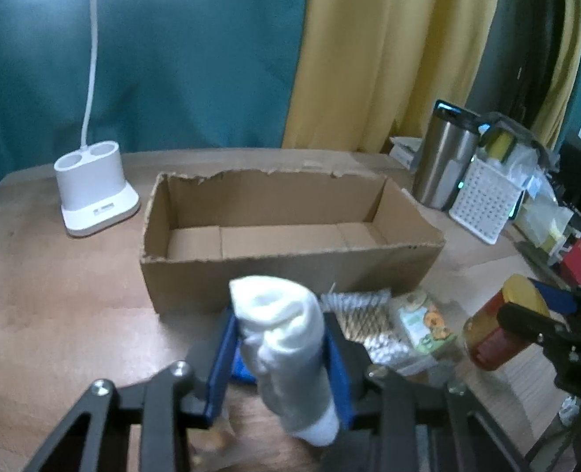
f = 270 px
As seen in the photo, which lies farther from the camera: pixel x=142, y=77 or pixel x=365, y=374? Return JSON.
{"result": "pixel x=142, y=77"}

As seen in the photo, which lies farther from the camera: the rolled white sock seen at x=285, y=346 or pixel x=110, y=56? Return JSON.
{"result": "pixel x=110, y=56"}

As seen in the photo, which lies farther from the camera: pixel x=306, y=186 or pixel x=342, y=249? Return JSON.
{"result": "pixel x=306, y=186"}

As seen in the photo, which lies farther from the camera: pixel x=332, y=100 or pixel x=240, y=248? Return JSON.
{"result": "pixel x=332, y=100"}

Give the 3D distance separating the rolled white sock seen at x=285, y=346 and pixel x=342, y=249. Measure in cm. Return JSON.
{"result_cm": 10.7}

